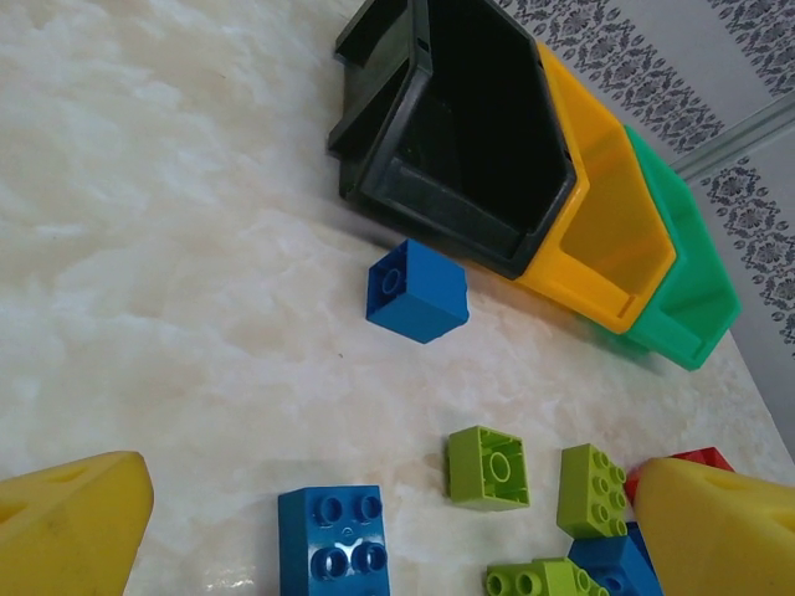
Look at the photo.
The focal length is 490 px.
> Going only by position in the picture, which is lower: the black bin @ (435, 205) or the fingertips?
the fingertips
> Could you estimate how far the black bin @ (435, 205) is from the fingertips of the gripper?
~174 mm
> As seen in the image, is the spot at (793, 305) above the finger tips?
yes
